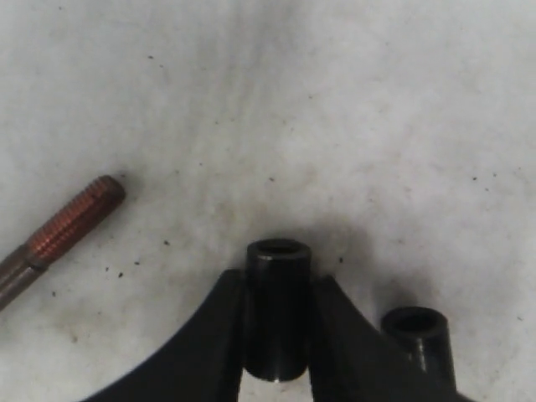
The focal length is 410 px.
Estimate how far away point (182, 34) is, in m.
0.11
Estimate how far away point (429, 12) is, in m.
0.12
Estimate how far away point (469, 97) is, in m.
0.12
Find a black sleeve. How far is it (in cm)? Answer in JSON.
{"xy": [278, 322], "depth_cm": 10.3}
